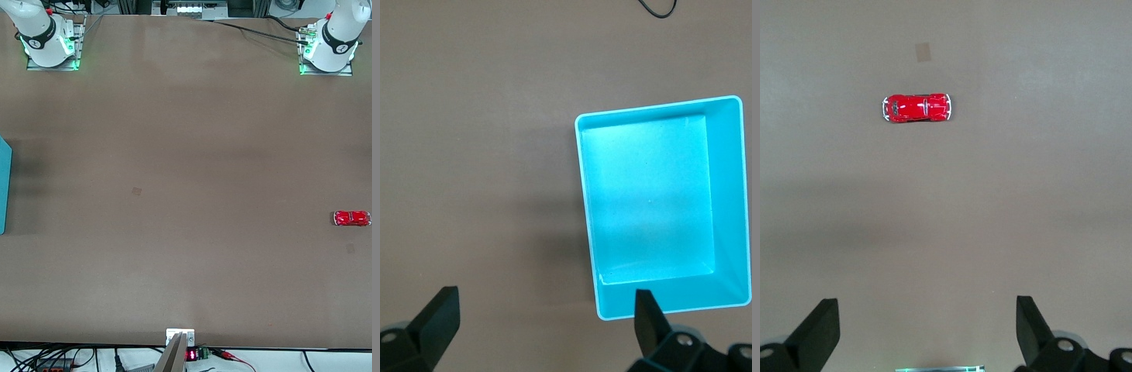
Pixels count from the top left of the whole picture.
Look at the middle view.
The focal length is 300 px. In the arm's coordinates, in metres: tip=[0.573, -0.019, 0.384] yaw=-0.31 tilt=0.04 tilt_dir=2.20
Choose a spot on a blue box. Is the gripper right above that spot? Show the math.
Blue box: pixel (734, 202)
Spot straight below the gripper: (568, 200)
Gap right in the picture ≈ 0.265 m
Gap up in the picture ≈ 0.003 m
Picture right, in the arm's axes = (cos(yaw), sin(yaw)) = (cos(-0.31), sin(-0.31)) = (0.952, -0.305)
Picture up, in the arm's axes = (-sin(yaw), cos(yaw)) = (0.305, 0.952)
Move = gap right × picture right + gap up × picture up = 0.265 × (0.952, -0.305) + 0.003 × (0.305, 0.952) = (0.253, -0.078) m
Target = tip + move = (0.573, -0.019) + (0.253, -0.078) = (0.826, -0.097) m
Distance to move = √(0.253² + (-0.078)²) = 0.265 m
Lined up (within 0.02 m)? 0.265 ≥ 0.02, so no
